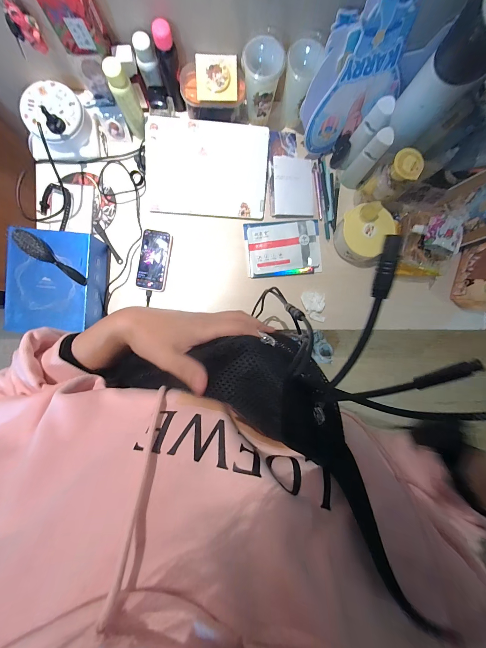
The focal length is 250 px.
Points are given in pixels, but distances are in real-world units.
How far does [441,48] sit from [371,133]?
0.147 m

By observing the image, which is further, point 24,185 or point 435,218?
point 24,185

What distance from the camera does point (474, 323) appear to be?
71.2cm

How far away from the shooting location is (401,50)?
0.517 meters

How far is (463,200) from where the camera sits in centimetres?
64.8

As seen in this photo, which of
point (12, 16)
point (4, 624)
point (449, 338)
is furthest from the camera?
point (449, 338)

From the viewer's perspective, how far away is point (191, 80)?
0.582 metres

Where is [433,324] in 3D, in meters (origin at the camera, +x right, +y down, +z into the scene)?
(0.549, 0.002, 0.718)

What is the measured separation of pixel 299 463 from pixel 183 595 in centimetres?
10.5

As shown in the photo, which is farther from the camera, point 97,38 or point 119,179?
point 119,179

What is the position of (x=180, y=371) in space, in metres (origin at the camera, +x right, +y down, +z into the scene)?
(-0.053, 0.040, 0.208)

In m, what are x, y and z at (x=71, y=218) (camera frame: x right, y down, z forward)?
(-0.437, -0.268, 0.635)

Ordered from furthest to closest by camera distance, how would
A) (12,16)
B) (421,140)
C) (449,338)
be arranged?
(449,338)
(421,140)
(12,16)

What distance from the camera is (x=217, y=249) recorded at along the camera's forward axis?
74.1 centimetres

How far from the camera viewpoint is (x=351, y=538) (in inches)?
6.56

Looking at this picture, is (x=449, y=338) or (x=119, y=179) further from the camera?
(x=449, y=338)

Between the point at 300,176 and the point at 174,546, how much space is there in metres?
0.761

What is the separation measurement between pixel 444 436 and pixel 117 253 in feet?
2.385

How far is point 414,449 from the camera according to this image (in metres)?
0.321

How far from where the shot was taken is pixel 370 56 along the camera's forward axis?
0.498 m

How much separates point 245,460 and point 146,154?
0.723 meters

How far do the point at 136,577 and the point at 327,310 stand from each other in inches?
26.22

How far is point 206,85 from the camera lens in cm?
56.7
